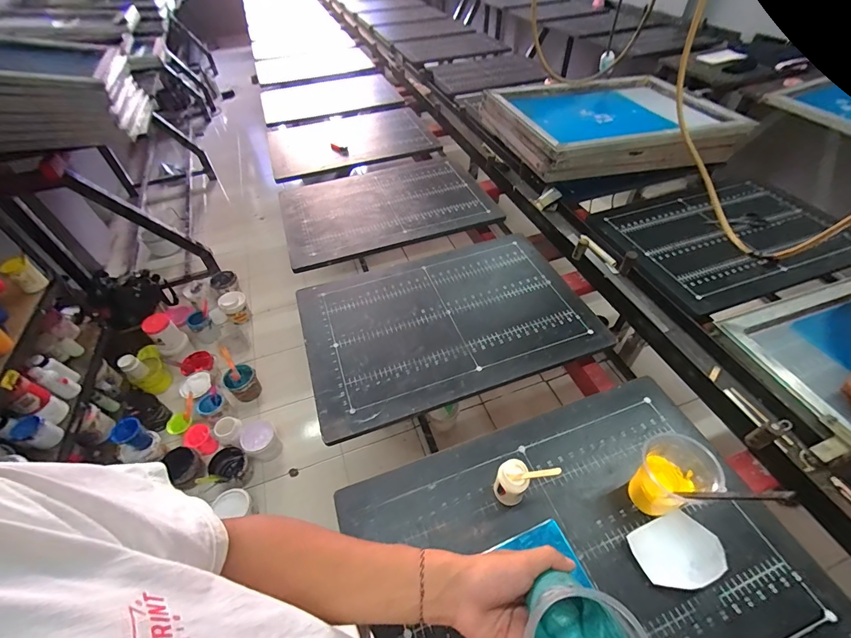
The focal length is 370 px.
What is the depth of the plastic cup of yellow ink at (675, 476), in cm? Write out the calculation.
Endpoints: (627, 485), (726, 485)
Actual size: about 13.8 cm
Size in pixels = 726 - 627 = 99 px
Depth = focal length * actual size / size in pixels = 370 * 13.8 / 99 = 51.6 cm
